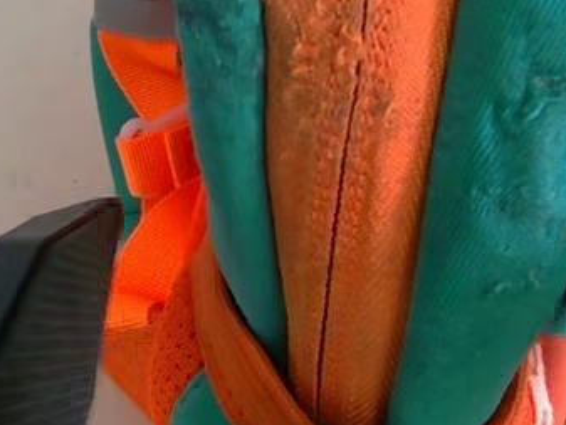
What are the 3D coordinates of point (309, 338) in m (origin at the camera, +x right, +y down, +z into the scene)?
(0.003, 0.015, 0.082)

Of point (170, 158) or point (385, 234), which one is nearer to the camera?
point (385, 234)

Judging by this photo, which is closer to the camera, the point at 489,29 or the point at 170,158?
the point at 489,29

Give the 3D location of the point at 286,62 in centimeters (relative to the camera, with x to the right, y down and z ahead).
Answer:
(0.0, -1.5, 6.6)

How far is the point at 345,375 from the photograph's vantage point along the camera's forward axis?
84 mm

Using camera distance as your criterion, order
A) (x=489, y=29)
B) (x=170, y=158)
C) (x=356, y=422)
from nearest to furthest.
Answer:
(x=489, y=29) < (x=356, y=422) < (x=170, y=158)

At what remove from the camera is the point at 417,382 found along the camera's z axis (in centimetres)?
8.2

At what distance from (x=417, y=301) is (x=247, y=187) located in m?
0.02

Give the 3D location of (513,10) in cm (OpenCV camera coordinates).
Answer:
(2.2, -1.9, 6.2)

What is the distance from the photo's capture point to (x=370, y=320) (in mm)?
78

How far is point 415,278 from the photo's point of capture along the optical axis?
0.07 meters

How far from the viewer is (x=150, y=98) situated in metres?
0.16

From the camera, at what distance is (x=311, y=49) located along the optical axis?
66 millimetres

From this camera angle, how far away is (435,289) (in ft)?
0.24

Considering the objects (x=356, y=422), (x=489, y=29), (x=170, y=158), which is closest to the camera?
(x=489, y=29)

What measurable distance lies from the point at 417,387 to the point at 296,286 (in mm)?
21

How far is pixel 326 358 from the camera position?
0.271 ft

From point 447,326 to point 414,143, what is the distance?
0.077 ft

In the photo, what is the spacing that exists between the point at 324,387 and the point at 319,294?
0.051ft

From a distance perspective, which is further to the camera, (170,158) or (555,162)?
(170,158)

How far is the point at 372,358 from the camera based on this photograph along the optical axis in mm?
81
